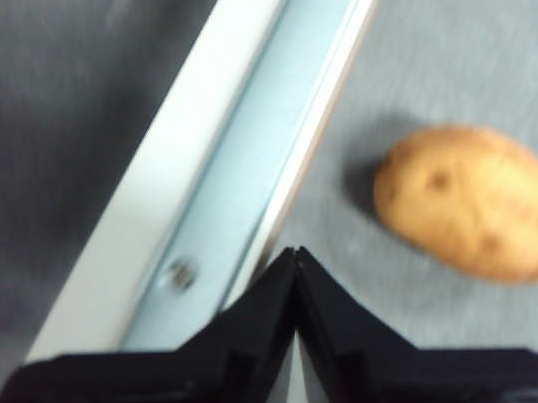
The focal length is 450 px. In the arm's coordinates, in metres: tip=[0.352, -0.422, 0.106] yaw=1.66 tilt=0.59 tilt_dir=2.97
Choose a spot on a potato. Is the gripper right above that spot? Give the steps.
Potato: at (463, 192)
Spot straight below the gripper: (262, 274)
Offset right in the image ≈ 0.078 m
Offset up in the image ≈ 0.034 m
Image right, in the arm's axes = (cos(yaw), sin(yaw)) = (cos(1.66), sin(1.66)) = (-0.089, 0.996)
Image up, in the arm's axes = (-sin(yaw), cos(yaw)) = (-0.996, -0.089)
Move = offset right * image right + offset up * image up = 0.078 * (-0.089, 0.996) + 0.034 * (-0.996, -0.089) = (-0.041, 0.075) m
Goal = tip + move = (0.352, -0.422) + (-0.041, 0.075) = (0.311, -0.347) m
Distance to move = sqrt((-0.041)^2 + 0.075^2) = 0.085 m
Lined up (within 0.02 m)? 0.085 >= 0.02, so no
